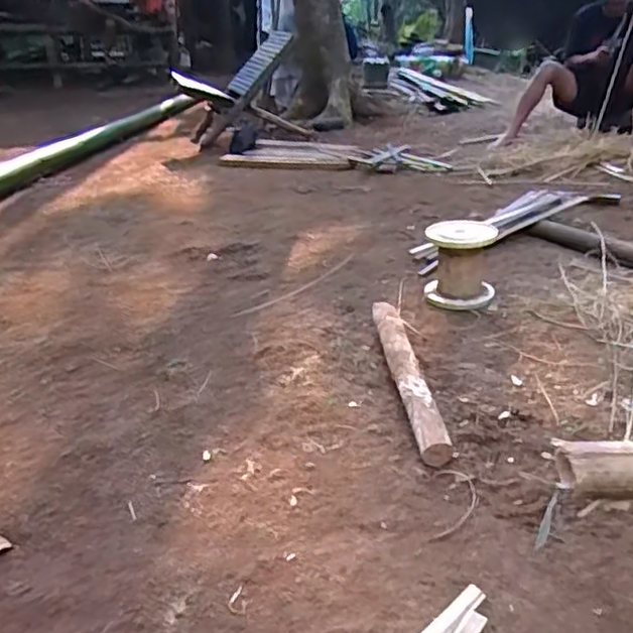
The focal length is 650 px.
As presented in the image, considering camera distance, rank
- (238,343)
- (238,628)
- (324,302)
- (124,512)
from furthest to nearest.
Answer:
(324,302)
(238,343)
(124,512)
(238,628)

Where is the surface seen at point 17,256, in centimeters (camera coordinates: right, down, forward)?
(-115.2, -23.1, 250.3)

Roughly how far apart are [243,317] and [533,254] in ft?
3.164

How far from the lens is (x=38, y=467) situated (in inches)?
49.97

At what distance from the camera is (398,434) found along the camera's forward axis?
1.335 meters

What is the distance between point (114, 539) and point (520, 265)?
57.46 inches

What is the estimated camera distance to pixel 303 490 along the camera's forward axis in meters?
1.197

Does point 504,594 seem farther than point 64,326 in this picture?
No

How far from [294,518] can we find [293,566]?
4.66 inches

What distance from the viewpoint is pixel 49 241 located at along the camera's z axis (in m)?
2.628

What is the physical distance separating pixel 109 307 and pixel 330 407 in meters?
0.907

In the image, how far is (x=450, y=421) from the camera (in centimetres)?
135.4

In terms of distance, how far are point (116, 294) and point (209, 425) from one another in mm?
882

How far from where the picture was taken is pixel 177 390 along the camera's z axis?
5.023 feet

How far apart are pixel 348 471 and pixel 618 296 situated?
0.966 m

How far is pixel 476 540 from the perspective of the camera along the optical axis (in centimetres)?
107.1

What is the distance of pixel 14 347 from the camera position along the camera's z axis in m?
1.717

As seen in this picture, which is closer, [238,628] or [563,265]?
[238,628]

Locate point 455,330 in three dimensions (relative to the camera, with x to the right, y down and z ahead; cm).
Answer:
(36.5, 3.6, 170.9)

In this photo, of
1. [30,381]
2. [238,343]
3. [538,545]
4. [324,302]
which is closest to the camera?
[538,545]

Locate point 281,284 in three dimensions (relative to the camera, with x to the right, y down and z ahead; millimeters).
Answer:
(-113, -103, 2105)

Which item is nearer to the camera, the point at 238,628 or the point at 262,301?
the point at 238,628

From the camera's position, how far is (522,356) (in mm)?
1570
